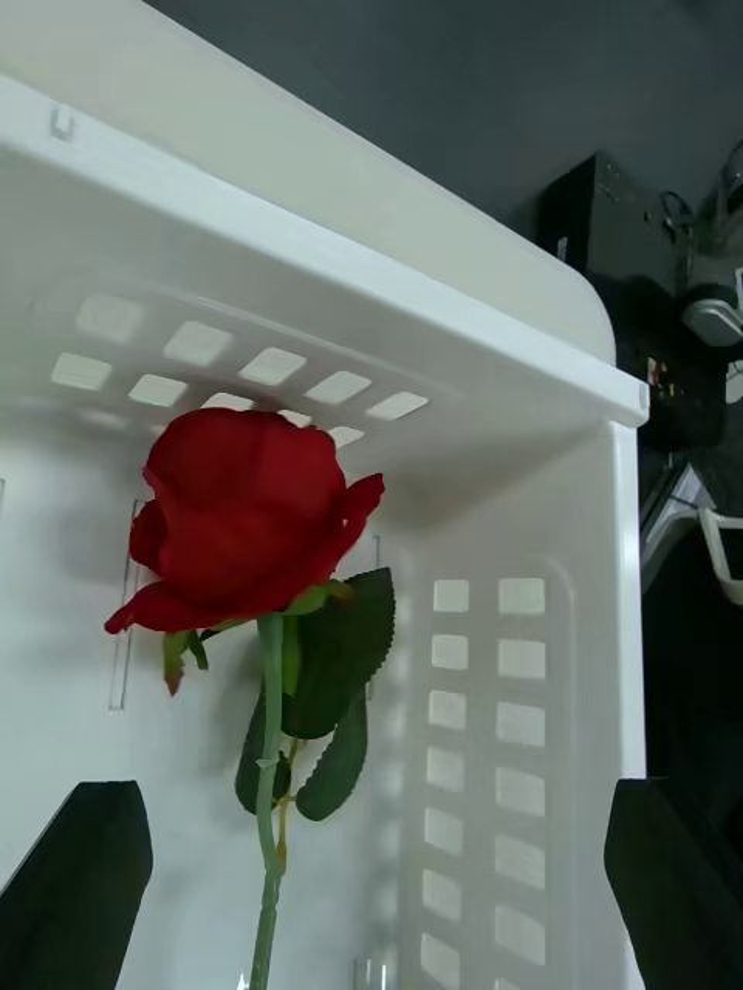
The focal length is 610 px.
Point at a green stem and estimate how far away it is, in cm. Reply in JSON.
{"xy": [270, 630], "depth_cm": 19.3}
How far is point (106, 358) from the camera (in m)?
0.185
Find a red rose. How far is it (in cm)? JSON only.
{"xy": [228, 514], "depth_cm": 18.3}
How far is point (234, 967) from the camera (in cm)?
22.1
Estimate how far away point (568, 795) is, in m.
0.216
